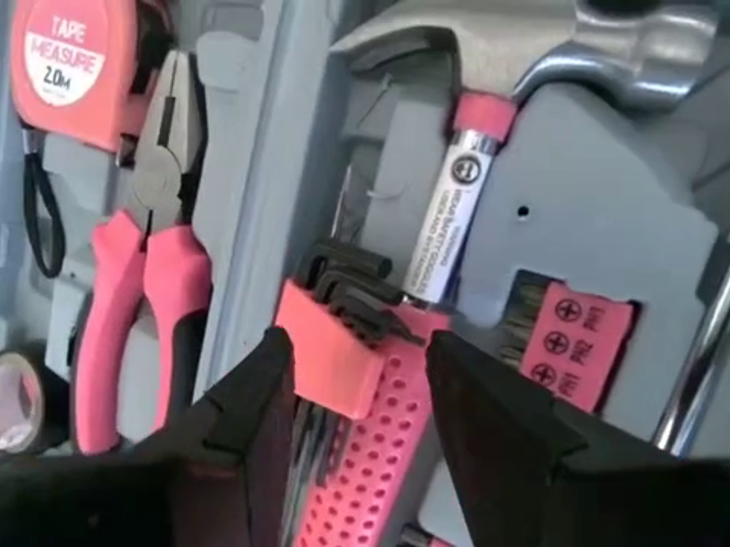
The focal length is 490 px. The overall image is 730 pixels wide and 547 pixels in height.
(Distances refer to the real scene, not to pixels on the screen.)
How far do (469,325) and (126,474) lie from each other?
3.86 inches

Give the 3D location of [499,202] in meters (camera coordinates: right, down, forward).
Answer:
(0.031, -0.017, 0.118)

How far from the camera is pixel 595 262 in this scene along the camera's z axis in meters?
0.114

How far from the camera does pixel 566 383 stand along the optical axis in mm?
116

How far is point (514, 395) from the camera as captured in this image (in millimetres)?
77

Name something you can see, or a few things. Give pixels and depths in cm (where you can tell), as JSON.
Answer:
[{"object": "hammer", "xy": [498, 76], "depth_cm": 11.4}, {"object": "tape measure", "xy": [72, 61]}, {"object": "pink hex key holder", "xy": [353, 356], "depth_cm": 11.5}]

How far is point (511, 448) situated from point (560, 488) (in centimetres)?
1.1

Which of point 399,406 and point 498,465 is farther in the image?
point 399,406

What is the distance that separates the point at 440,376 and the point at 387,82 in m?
0.080

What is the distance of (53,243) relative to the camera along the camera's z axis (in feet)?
0.631

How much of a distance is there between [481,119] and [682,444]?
0.276 feet

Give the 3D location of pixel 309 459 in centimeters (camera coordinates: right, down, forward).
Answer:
(-1.4, 4.8, 12.6)

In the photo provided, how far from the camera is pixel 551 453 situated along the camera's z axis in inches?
2.50

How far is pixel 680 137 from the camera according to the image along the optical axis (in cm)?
11.6

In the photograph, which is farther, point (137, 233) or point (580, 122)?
point (137, 233)

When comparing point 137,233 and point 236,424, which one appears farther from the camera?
point 137,233

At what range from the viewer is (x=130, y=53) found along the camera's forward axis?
0.149m

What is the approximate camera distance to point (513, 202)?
118 millimetres
